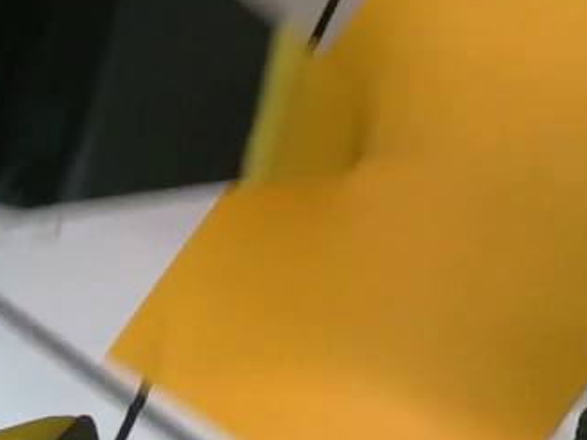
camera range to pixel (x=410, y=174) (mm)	194
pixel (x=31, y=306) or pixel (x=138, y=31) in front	pixel (x=138, y=31)
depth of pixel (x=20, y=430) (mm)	87
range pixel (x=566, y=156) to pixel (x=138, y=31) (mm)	108
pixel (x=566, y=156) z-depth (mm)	176
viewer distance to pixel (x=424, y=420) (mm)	177
